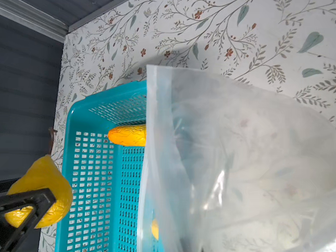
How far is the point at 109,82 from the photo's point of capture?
551 mm

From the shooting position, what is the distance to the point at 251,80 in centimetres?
31.0

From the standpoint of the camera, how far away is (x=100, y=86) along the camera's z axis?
576mm

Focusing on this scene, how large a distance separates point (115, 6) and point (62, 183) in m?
0.497

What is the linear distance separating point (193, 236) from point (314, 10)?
32.0cm

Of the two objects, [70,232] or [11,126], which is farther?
[11,126]

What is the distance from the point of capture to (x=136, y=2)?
1.713 ft

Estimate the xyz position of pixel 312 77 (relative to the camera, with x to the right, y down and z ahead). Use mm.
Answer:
(188, -59, 257)

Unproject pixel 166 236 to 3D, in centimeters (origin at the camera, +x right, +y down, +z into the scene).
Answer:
(0.0, 4.2, 8.5)

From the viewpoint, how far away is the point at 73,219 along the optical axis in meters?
0.420

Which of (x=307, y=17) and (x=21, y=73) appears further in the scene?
(x=21, y=73)

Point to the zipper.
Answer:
(151, 143)

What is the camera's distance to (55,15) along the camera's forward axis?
2.402ft

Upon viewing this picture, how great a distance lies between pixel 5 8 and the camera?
668 mm

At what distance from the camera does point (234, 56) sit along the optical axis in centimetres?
33.4

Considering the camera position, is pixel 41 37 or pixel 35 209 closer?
pixel 35 209

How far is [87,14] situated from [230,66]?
1.879 ft

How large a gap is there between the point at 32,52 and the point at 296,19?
0.757m
